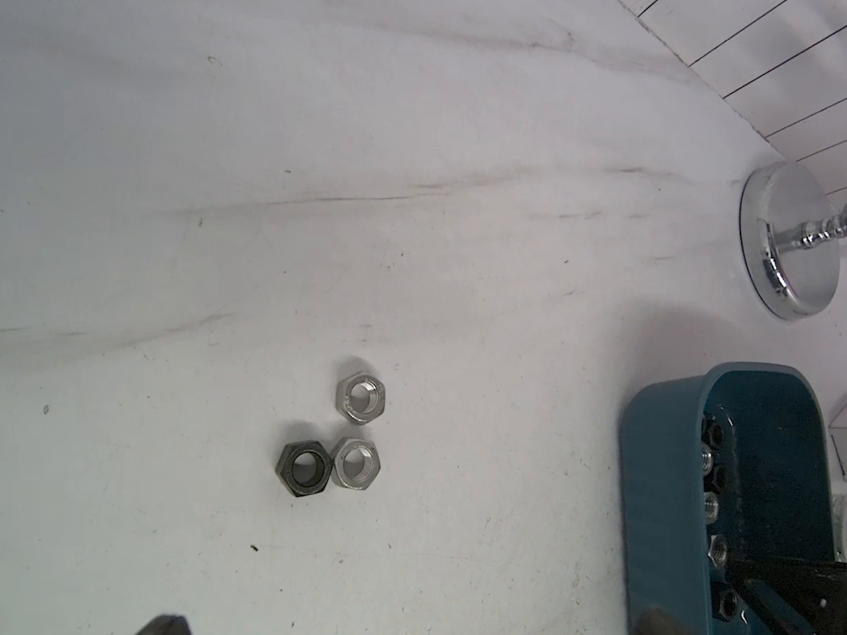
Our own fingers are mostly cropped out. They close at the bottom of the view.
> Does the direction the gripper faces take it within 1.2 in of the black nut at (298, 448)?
Nope
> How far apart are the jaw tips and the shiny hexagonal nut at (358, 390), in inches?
6.3 in from the fingertips.
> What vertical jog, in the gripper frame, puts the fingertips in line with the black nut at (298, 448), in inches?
It's 1.9 in down.
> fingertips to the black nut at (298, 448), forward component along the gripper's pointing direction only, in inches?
Something like 4.8 in.
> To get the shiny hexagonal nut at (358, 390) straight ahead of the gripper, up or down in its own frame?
It's down.
